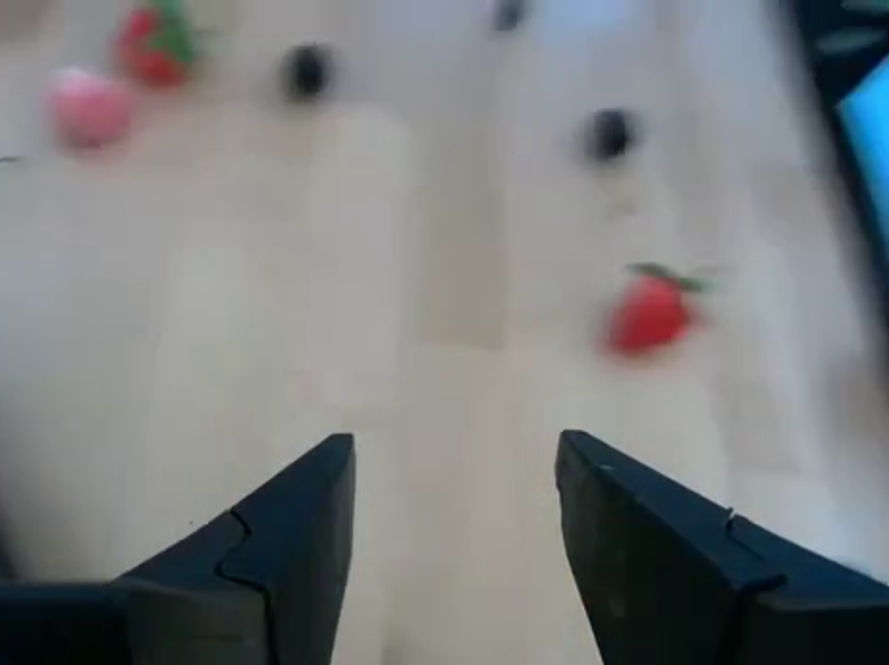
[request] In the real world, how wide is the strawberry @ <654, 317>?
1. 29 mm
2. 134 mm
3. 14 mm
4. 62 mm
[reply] 1. 29 mm
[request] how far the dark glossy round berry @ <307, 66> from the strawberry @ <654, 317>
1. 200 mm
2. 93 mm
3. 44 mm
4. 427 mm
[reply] 1. 200 mm
